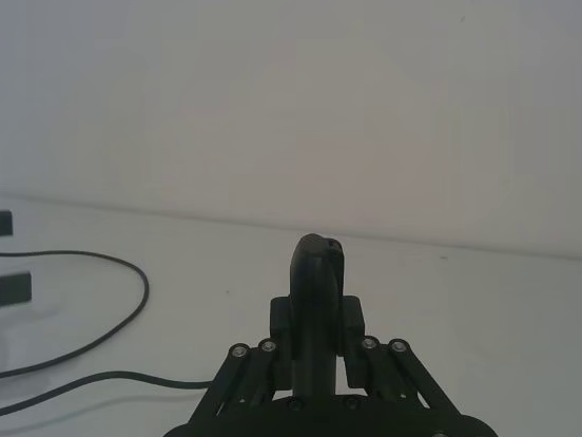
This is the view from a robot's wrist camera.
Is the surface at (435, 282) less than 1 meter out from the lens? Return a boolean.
true

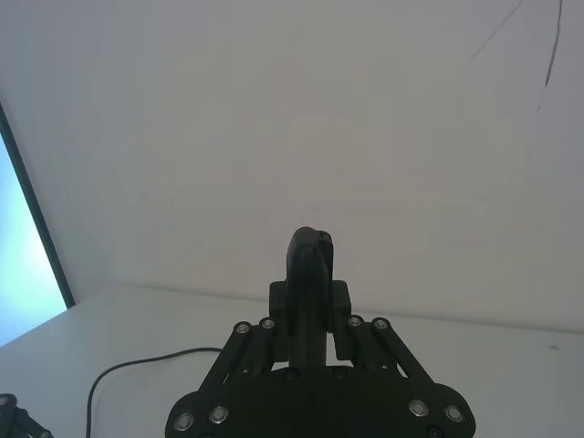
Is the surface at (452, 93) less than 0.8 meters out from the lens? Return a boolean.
true

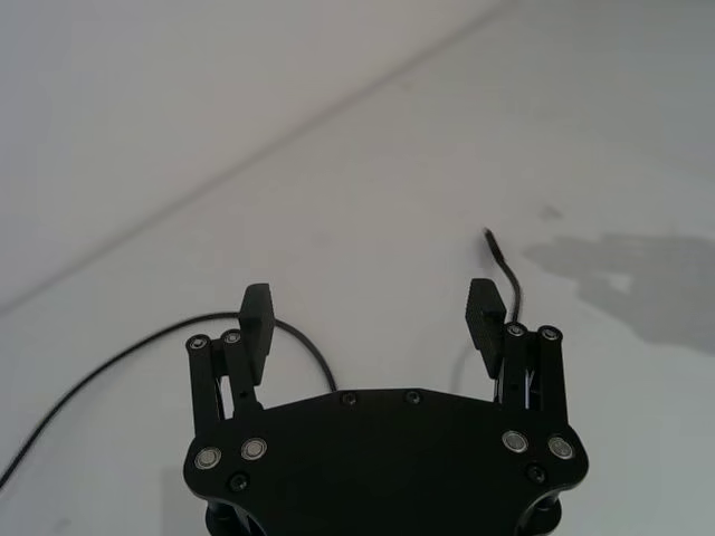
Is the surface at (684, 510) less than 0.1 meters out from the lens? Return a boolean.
false

